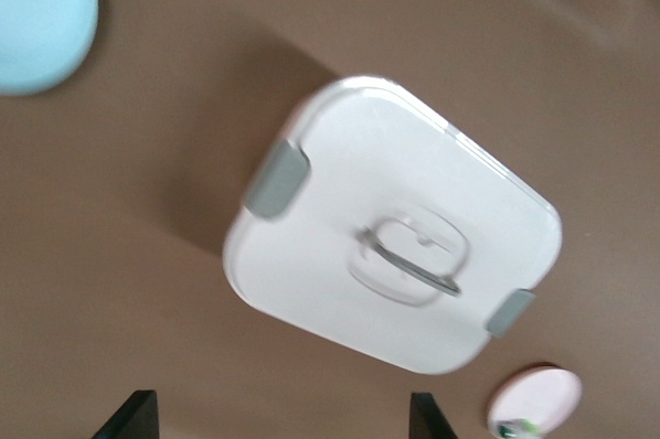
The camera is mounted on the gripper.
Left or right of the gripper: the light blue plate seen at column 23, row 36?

Left.

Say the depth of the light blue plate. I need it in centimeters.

39.5 centimeters.

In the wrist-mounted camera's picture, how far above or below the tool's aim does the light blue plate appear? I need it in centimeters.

Up 24.3 centimeters.

